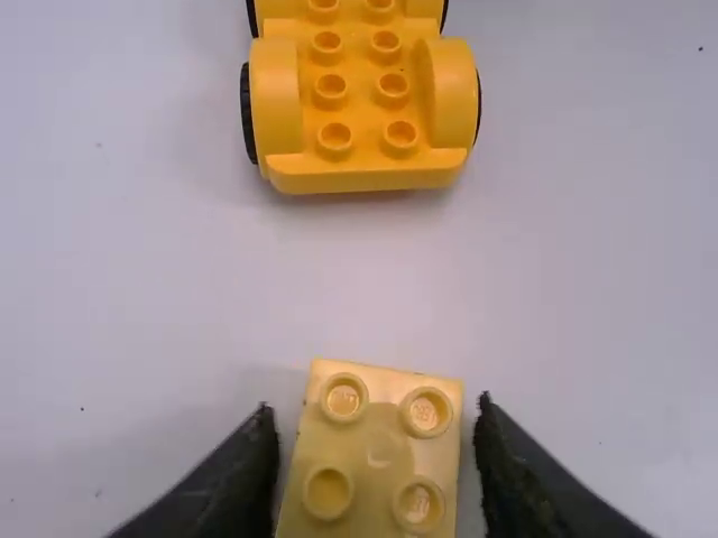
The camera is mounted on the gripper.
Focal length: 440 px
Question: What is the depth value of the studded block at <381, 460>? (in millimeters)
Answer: The depth is 82 millimeters.

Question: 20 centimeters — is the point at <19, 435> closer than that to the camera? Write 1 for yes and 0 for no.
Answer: 1

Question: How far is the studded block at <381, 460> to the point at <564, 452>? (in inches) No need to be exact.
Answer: 2 inches

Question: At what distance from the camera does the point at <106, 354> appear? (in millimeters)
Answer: That's 104 millimeters.

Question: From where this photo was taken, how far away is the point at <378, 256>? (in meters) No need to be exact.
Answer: That's 0.12 meters.

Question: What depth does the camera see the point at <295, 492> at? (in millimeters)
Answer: Depth: 80 millimeters.

